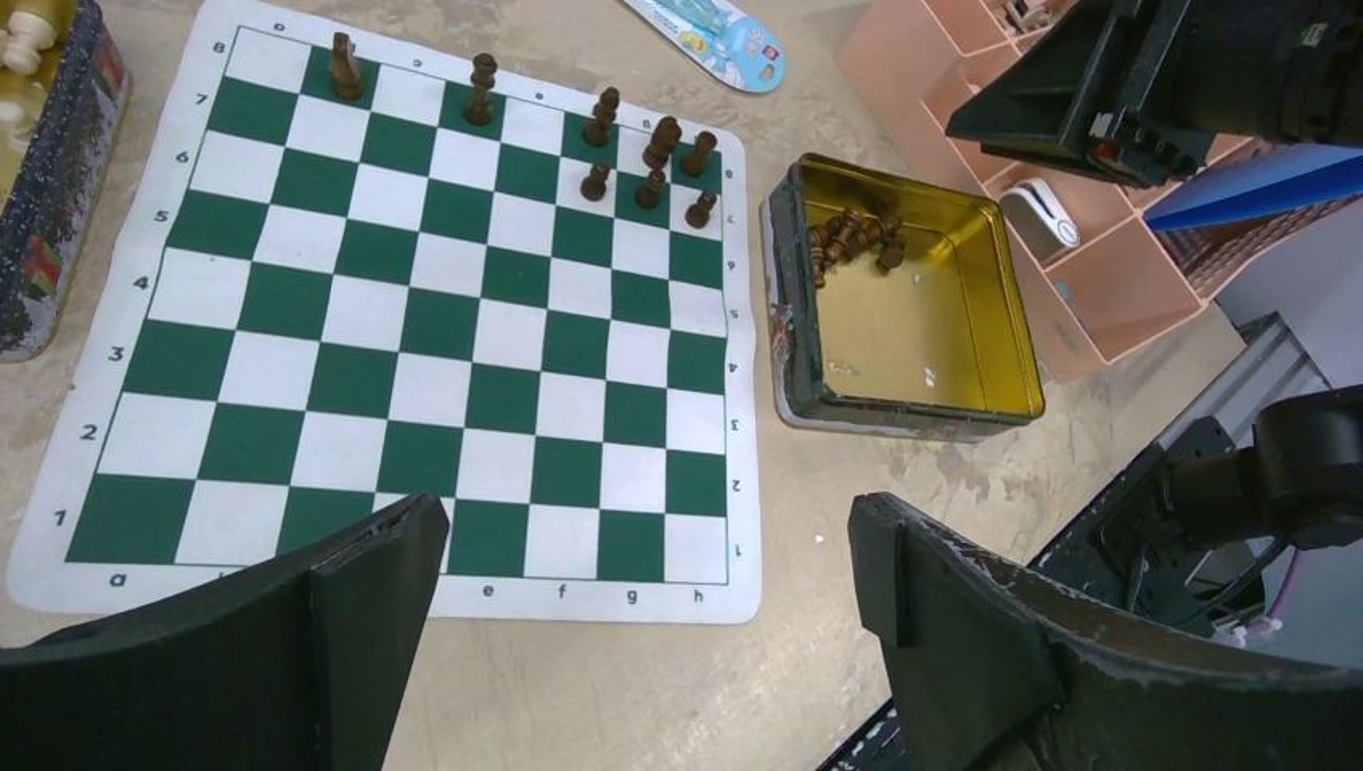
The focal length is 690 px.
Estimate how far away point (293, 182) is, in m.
0.366
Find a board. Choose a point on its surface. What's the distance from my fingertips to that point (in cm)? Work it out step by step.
Where the fingertips would meet: at (655, 509), depth ≈ 14.8 cm
Board: at (394, 325), depth ≈ 36.1 cm
Ahead = object depth - fingertip depth = 36.1 - 14.8 = 21.3 cm
Right of the fingertips ≈ -14.8 cm
Down from the fingertips ≈ -6.0 cm
Total distance = √(ahead² + right² + down²) = √(21.3² + (-14.8)² + (-6.0)²) = 26.6 cm
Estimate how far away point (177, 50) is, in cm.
36.8
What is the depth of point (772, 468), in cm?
41.8
